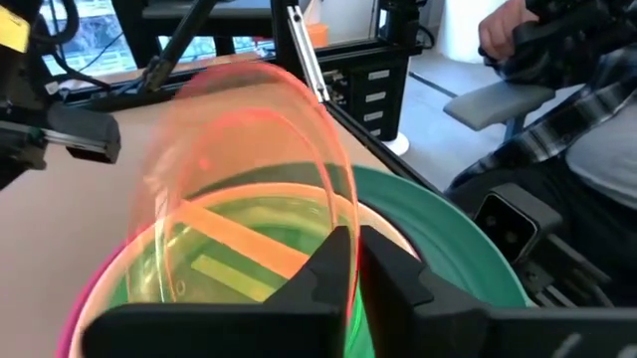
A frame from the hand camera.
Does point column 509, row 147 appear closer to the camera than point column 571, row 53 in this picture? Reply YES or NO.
NO
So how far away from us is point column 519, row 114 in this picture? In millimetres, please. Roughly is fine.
I'd say 704 mm.
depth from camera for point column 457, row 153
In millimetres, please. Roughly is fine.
About 1819 mm.
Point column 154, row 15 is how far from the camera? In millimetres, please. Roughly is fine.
Its depth is about 701 mm.
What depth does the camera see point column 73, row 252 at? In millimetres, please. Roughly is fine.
259 mm or so.
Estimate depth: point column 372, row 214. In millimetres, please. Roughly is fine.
Depth: 223 mm.
